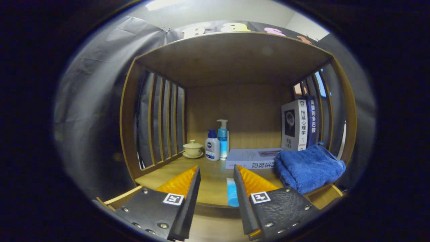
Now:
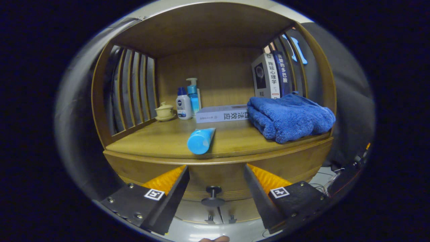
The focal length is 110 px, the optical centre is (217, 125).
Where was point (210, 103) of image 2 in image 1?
[238, 145]
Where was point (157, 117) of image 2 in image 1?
[185, 154]
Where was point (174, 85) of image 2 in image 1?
[204, 122]
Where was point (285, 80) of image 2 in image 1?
[313, 130]
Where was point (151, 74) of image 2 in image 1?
[181, 106]
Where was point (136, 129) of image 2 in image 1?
[164, 164]
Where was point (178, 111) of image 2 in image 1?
[207, 152]
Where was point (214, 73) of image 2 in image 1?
[245, 114]
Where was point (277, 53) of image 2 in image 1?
[310, 99]
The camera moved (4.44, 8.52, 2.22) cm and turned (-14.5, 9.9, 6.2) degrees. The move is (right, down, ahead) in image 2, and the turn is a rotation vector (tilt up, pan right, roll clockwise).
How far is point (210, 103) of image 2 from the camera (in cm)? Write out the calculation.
Match in image 1: (238, 145)
Lens distortion: too large to triangulate
Depth by eye ≈ 49.7 cm
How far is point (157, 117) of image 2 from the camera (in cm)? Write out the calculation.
Match in image 1: (185, 154)
Lens distortion: too large to triangulate
Depth by eye ≈ 41.4 cm
